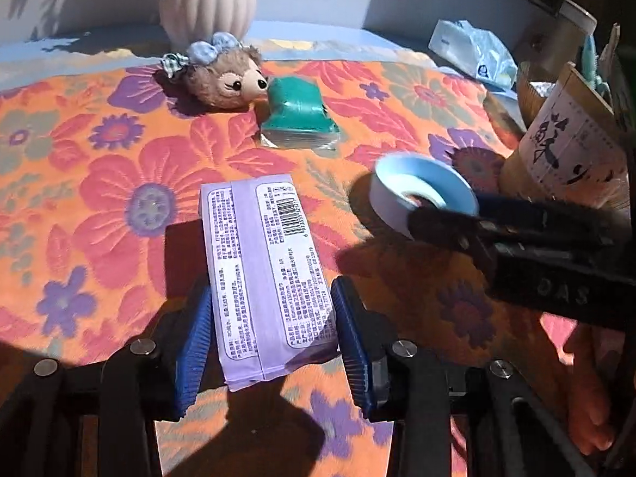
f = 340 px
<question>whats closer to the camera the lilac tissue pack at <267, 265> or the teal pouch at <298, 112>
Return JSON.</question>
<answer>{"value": "lilac tissue pack"}</answer>
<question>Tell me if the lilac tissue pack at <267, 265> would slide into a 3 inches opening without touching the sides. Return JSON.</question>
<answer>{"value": true}</answer>
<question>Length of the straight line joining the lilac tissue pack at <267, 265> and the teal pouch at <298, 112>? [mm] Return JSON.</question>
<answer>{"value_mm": 132}</answer>
